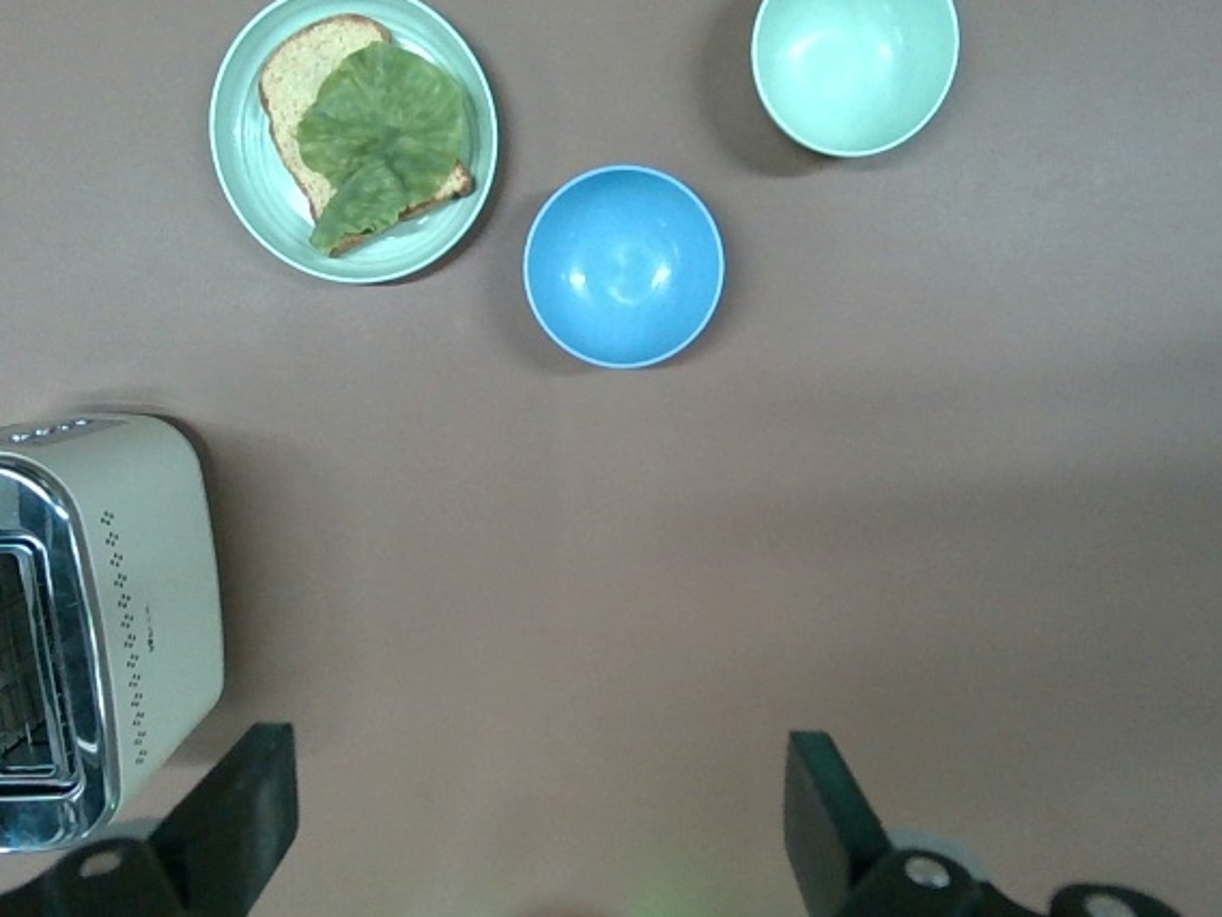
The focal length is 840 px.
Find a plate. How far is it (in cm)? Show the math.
Position in the image: (265, 194)
Endpoints: (247, 25), (460, 238)
Span in the image = sqrt((460 - 247)**2 + (238 - 25)**2) = 301 px
Real span ~ 20.0 cm
Distance = focal length * real span / span in the image = 840 * 20.0 / 301 = 55.8 cm
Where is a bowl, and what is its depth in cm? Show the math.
Position in the image: (857, 26)
Endpoints: (751, 46), (958, 46)
Span in the image = 958 - 751 = 207 px
Real span ~ 13.6 cm
Distance = focal length * real span / span in the image = 840 * 13.6 / 207 = 55.2 cm
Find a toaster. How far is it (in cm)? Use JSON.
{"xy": [59, 537], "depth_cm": 46.9}
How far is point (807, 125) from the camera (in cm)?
58.3
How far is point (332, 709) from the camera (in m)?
0.683
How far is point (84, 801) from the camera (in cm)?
50.5
